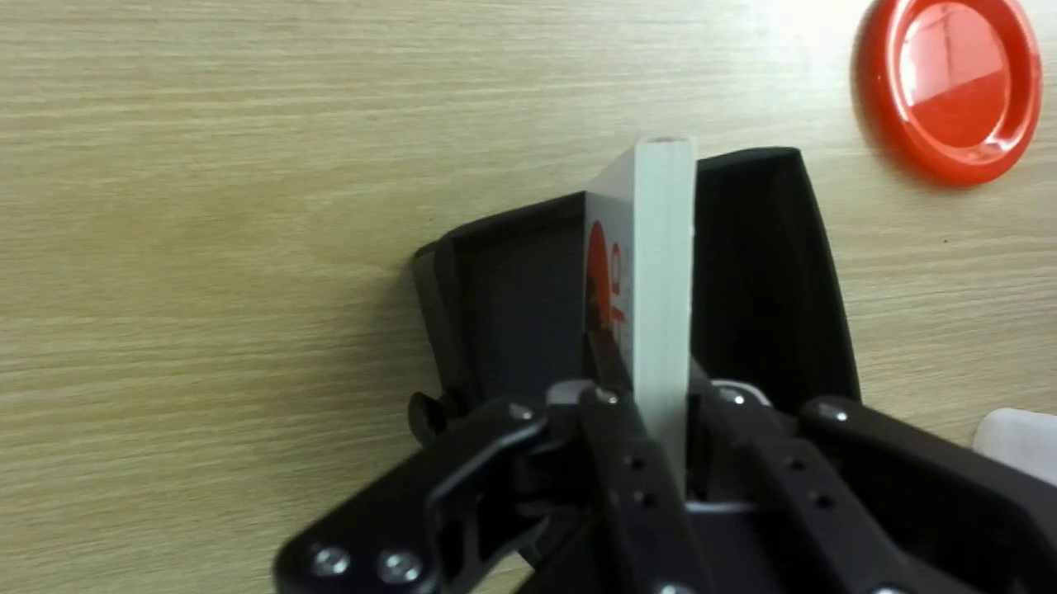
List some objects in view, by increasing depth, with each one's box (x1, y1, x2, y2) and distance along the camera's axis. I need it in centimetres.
1. black plastic bin: [409, 148, 860, 441]; 27.9 cm
2. white plastic object: [973, 408, 1057, 485]; 36.2 cm
3. red plastic lid: [860, 0, 1041, 186]; 37.5 cm

